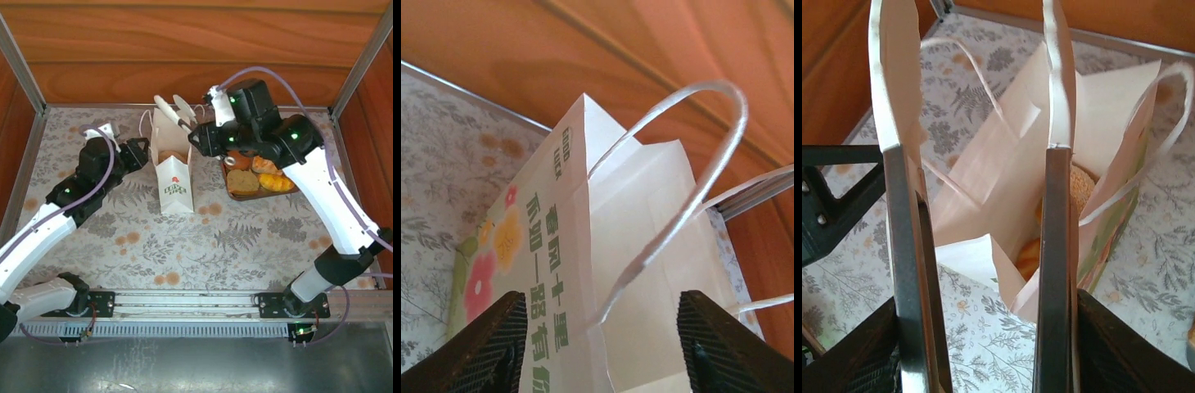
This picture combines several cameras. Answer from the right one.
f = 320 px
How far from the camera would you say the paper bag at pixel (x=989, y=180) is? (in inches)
11.3 in
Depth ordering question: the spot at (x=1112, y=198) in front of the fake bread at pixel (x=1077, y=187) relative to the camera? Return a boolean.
True
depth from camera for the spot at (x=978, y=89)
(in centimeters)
62.9 cm
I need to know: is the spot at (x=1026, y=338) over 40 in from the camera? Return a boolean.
False
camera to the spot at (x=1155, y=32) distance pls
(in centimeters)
55.6 cm
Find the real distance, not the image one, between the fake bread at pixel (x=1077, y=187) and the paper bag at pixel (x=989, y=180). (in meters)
0.145 m
